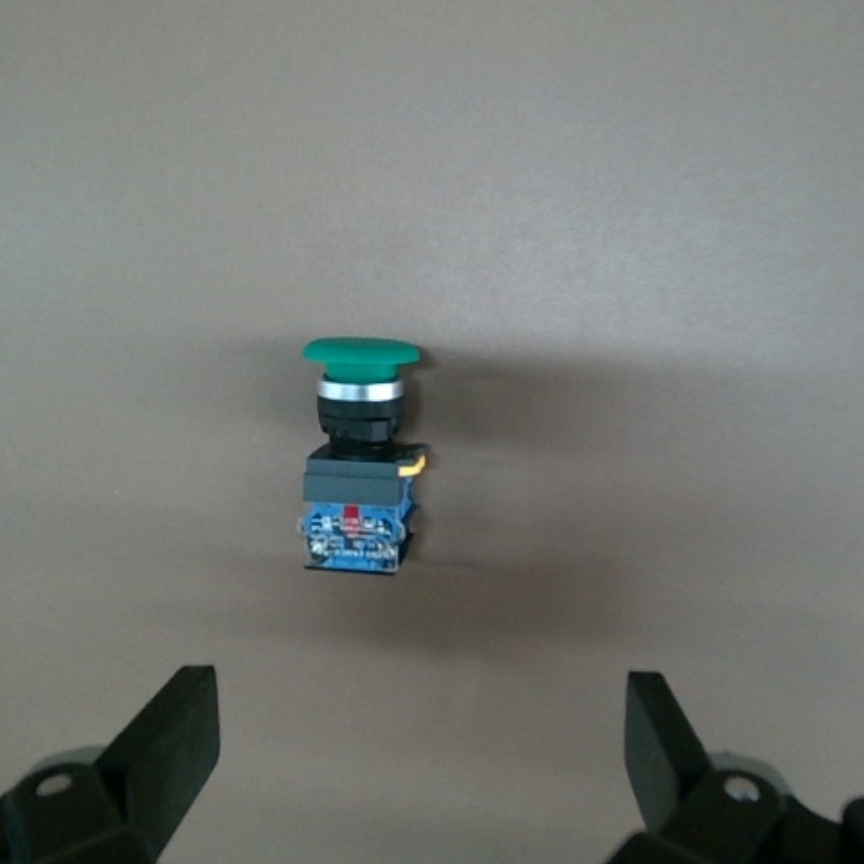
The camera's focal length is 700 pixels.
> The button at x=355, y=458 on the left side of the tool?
yes
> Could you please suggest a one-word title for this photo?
Component
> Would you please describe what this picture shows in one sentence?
A push-button switch with a green mushroom-shaped top and a blue lower section lies on a plain greyish surface, with two black gripper fingers at the bottom edge of the view.
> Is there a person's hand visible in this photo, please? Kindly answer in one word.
No
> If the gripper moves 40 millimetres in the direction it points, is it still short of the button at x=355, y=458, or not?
yes
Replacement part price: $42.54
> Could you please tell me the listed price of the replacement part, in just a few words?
$42.54
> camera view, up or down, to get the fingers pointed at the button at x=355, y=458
up
